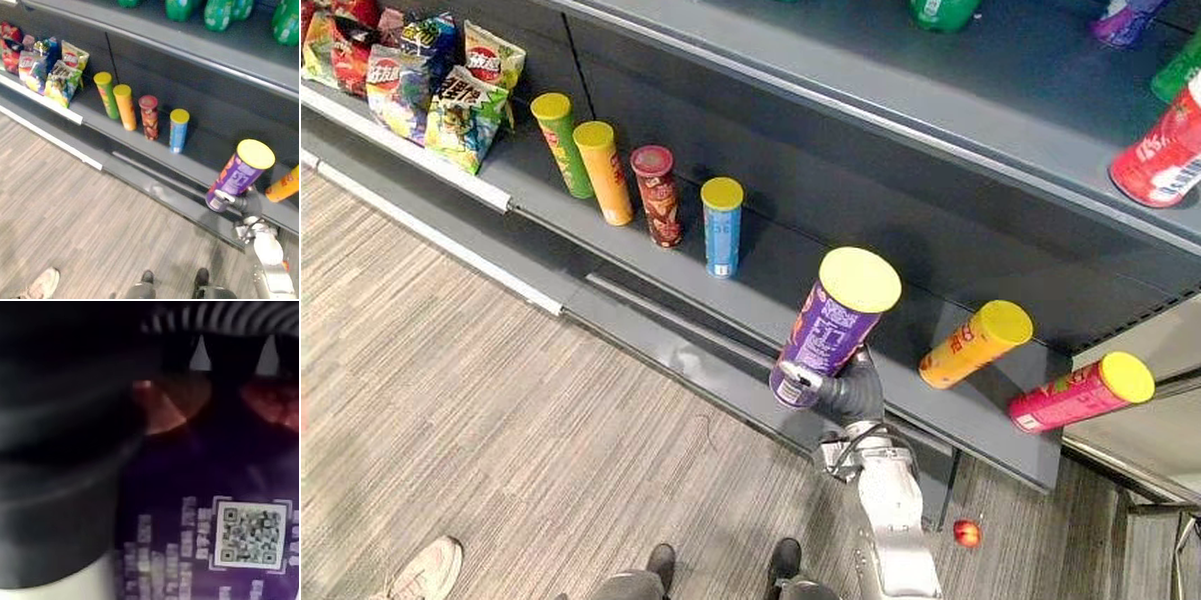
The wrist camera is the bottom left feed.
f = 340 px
Could you tell me how far apart the surface at x=283, y=479 and the surface at x=239, y=525 really are? [m]
Answer:
approx. 0.014 metres
How far off is the surface at x=283, y=479 from whoever took this picture? [m]
Answer:
approx. 0.072 metres
Find the depth of the surface at x=223, y=469. [m]
Answer:
approx. 0.074 metres
